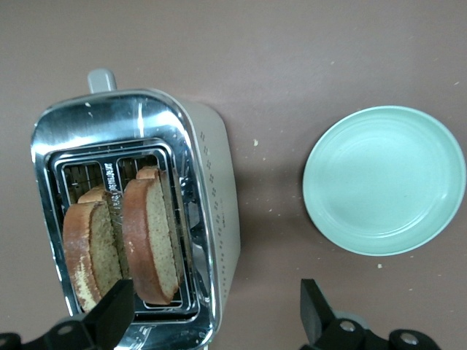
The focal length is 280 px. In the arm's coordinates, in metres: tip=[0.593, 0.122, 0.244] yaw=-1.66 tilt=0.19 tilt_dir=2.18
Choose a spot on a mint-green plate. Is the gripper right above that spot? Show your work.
Mint-green plate: at (384, 174)
Going straight down, the gripper lands at: (253, 184)
Gap right in the image ≈ 0.177 m
Gap up in the image ≈ 0.017 m
Image right, in the arm's axes = (cos(yaw), sin(yaw)) = (cos(-1.66), sin(-1.66)) = (-0.089, -0.996)
Image up, in the arm's axes = (-sin(yaw), cos(yaw)) = (0.996, -0.089)
Move = gap right × image right + gap up × image up = 0.177 × (-0.089, -0.996) + 0.017 × (0.996, -0.089) = (0.001, -0.178) m
Target = tip + move = (0.593, 0.122) + (0.001, -0.178) = (0.594, -0.056) m
Distance to move = √(0.001² + (-0.178)²) = 0.178 m
Lined up (within 0.02 m)? 0.178 ≥ 0.02, so no
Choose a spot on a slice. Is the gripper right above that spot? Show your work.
Slice: at (91, 257)
Going straight down, the gripper lands at: (253, 184)
Gap right in the image ≈ -0.102 m
Gap up in the image ≈ -0.003 m
Image right, in the arm's axes = (cos(yaw), sin(yaw)) = (cos(-1.66), sin(-1.66)) = (-0.089, -0.996)
Image up, in the arm's axes = (-sin(yaw), cos(yaw)) = (0.996, -0.089)
Move = gap right × image right + gap up × image up = -0.102 × (-0.089, -0.996) + (-0.003) × (0.996, -0.089) = (0.006, 0.102) m
Target = tip + move = (0.593, 0.122) + (0.006, 0.102) = (0.599, 0.224) m
Distance to move = √(0.006² + 0.102²) = 0.102 m
Lined up (within 0.02 m)? 0.102 ≥ 0.02, so no
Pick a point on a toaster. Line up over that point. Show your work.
Toaster: at (95, 138)
Going straight down, the gripper lands at: (253, 184)
Gap right in the image ≈ -0.117 m
Gap up in the image ≈ 0.081 m
Image right, in the arm's axes = (cos(yaw), sin(yaw)) = (cos(-1.66), sin(-1.66)) = (-0.089, -0.996)
Image up, in the arm's axes = (-sin(yaw), cos(yaw)) = (0.996, -0.089)
Move = gap right × image right + gap up × image up = -0.117 × (-0.089, -0.996) + 0.081 × (0.996, -0.089) = (0.091, 0.109) m
Target = tip + move = (0.593, 0.122) + (0.091, 0.109) = (0.684, 0.231) m
Distance to move = √(0.091² + 0.109²) = 0.142 m
Lined up already (within 0.02 m)? 0.142 ≥ 0.02, so no
